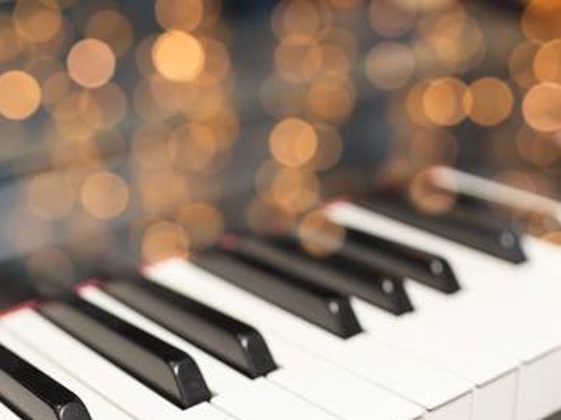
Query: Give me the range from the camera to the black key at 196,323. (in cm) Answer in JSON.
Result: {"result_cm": 58.1}
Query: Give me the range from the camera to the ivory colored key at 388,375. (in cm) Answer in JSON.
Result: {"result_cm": 55.2}
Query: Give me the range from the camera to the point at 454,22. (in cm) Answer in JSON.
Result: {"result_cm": 72.1}
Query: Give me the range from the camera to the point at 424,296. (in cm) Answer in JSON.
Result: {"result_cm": 61.4}
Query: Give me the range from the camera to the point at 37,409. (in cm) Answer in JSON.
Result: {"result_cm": 52.7}
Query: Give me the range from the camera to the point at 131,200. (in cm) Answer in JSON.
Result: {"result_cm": 62.6}
